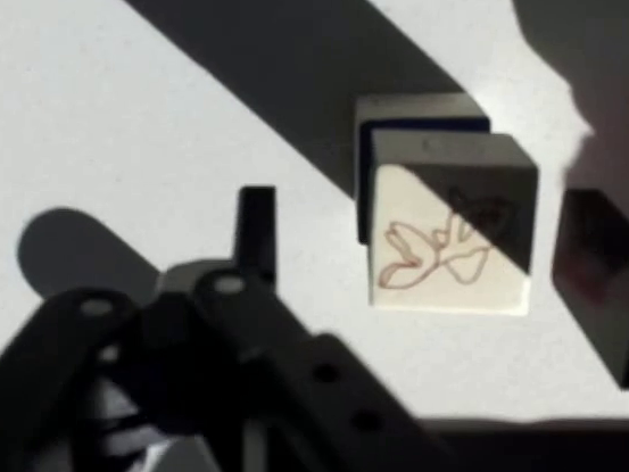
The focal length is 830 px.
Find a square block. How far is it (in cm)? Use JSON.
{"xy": [453, 218], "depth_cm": 15.7}
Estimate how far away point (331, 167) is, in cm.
21.9
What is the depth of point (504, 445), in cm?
9.3
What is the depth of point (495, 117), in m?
0.212
